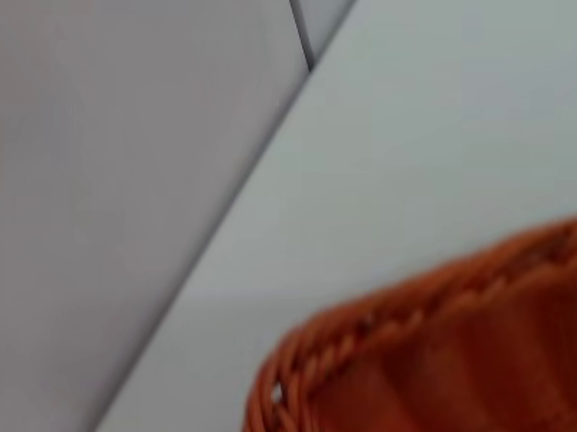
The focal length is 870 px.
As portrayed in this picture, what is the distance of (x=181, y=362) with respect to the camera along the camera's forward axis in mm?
357

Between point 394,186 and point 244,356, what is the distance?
96mm

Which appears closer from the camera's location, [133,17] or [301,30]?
[133,17]

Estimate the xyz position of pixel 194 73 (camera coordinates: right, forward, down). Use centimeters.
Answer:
(-3.2, 29.5, -4.9)

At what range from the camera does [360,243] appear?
0.366m

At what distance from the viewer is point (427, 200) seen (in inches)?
14.44

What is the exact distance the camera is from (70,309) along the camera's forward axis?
0.290 metres

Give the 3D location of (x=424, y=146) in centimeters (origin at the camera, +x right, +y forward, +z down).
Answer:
(5.9, 37.8, -3.0)

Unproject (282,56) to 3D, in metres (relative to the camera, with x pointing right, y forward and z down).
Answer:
(-0.002, 0.349, -0.065)

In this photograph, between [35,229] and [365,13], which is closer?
[35,229]

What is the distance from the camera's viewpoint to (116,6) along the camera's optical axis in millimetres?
242

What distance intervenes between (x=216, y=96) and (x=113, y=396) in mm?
128

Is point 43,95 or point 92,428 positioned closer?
point 43,95

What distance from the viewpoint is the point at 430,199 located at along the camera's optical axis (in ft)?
1.204

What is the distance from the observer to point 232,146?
345 mm

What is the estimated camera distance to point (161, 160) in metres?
0.300

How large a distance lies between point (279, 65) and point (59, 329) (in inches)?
5.41

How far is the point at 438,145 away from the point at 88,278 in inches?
6.50

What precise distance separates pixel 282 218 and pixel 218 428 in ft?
0.298

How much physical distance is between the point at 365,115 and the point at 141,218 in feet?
0.416

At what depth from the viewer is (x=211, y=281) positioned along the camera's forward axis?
367mm
